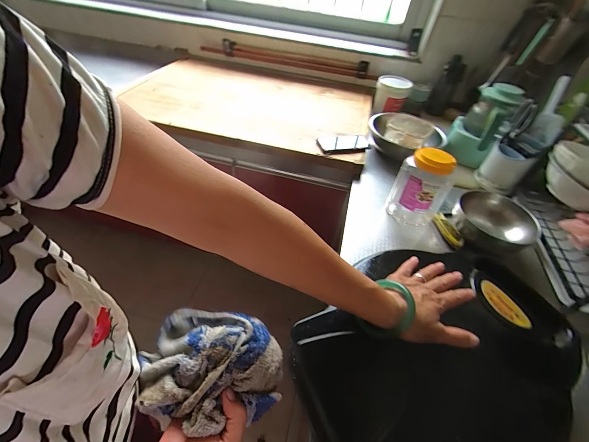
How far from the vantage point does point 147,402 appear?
12.58 inches

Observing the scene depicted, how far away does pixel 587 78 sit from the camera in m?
0.723

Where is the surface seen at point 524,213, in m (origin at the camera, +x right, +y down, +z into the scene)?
(0.531, -0.018, 0.626)

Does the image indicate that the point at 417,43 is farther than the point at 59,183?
Yes

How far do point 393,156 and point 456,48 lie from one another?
0.535 metres

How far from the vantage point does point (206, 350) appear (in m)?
0.314

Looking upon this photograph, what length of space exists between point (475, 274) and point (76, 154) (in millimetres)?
534

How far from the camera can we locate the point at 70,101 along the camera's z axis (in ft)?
0.499

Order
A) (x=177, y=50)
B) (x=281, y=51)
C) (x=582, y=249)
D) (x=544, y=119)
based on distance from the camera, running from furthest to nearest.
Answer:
(x=177, y=50) → (x=281, y=51) → (x=544, y=119) → (x=582, y=249)

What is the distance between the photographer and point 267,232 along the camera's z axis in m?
0.272

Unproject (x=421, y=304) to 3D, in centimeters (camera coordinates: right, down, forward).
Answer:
(16.2, 10.6, 34.4)

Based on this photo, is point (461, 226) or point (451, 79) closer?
point (461, 226)

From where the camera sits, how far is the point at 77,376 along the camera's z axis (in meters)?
0.199

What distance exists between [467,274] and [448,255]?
4.5 centimetres

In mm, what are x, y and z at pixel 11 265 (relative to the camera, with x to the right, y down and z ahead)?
(-160, 25, 153)

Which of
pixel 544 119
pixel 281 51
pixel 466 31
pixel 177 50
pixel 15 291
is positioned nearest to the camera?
pixel 15 291

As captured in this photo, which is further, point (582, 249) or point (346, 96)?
point (346, 96)

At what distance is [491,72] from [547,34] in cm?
20.6

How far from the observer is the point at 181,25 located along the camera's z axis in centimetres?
123.3

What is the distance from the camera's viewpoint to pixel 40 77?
14.2 cm

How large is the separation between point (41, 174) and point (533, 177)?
1.032 metres

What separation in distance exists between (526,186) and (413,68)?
2.061 feet

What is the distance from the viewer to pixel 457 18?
3.057 ft
